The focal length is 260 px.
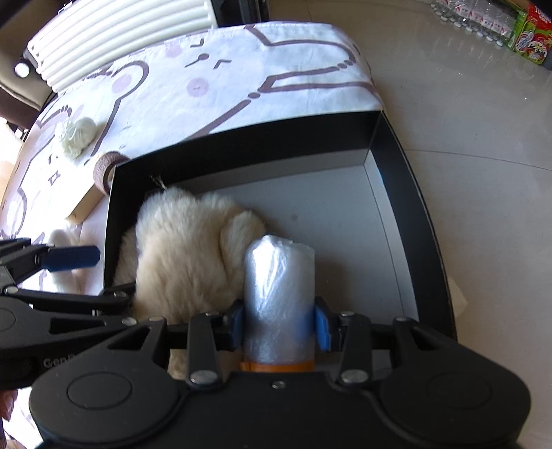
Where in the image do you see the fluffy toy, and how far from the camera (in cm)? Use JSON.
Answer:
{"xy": [186, 256], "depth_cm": 13.0}

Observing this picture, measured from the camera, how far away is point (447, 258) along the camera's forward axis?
0.352 meters

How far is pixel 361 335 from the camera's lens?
0.250ft

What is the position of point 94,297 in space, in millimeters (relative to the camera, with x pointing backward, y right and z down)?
(-98, -90, 28)

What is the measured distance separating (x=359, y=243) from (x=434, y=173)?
0.326 metres

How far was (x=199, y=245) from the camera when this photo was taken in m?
0.135

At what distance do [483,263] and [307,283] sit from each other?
1.322ft

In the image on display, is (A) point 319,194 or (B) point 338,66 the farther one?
(B) point 338,66

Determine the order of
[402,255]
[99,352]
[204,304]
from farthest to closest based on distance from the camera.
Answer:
[402,255]
[204,304]
[99,352]

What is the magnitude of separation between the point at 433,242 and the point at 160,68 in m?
0.417

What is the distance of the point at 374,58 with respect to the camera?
51.3cm

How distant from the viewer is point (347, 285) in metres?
0.182

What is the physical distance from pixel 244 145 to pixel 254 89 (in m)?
0.130

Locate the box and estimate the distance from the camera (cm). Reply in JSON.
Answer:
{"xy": [397, 193], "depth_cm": 16.6}

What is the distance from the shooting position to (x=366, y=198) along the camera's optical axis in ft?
0.657

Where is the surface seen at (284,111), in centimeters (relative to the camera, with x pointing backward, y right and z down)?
(-23.9, 0.3, -13.0)

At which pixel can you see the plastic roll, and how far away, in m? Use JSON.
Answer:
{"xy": [278, 297], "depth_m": 0.116}

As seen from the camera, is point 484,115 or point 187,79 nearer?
point 187,79

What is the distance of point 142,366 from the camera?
5.4 centimetres

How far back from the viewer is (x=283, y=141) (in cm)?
18.1
